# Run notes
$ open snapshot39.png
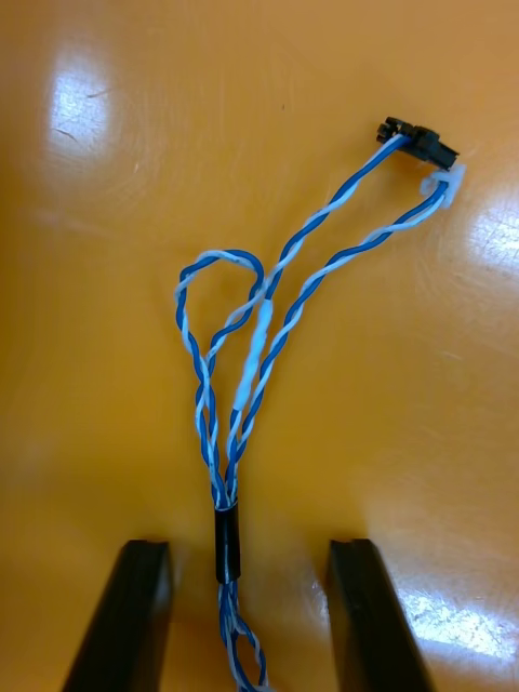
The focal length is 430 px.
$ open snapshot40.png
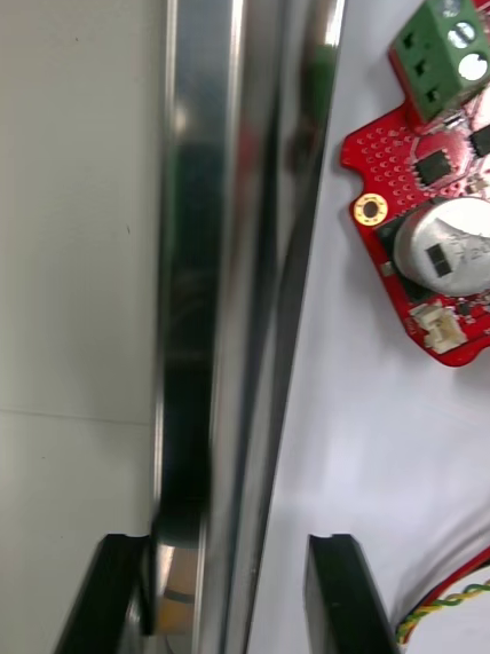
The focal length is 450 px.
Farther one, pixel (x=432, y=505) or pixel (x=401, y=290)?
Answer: pixel (x=432, y=505)
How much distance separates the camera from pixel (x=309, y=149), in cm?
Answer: 8.6 centimeters
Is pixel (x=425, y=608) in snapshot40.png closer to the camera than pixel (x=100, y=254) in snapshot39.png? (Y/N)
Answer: N
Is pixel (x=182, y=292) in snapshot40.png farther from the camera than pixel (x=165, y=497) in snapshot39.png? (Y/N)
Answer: N
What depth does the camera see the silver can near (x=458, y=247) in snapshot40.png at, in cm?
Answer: 7.2 centimeters
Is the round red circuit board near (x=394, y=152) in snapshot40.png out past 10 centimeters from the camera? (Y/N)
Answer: N
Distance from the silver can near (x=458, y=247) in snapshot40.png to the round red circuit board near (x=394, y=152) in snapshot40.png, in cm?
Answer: 2.5 centimeters
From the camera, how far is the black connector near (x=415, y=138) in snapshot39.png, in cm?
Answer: 7.1 centimeters
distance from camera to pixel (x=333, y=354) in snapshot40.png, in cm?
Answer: 10.3 centimeters
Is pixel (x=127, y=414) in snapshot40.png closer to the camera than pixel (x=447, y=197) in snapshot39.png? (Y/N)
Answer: N
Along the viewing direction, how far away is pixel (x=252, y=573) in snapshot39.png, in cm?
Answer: 10.3 centimeters
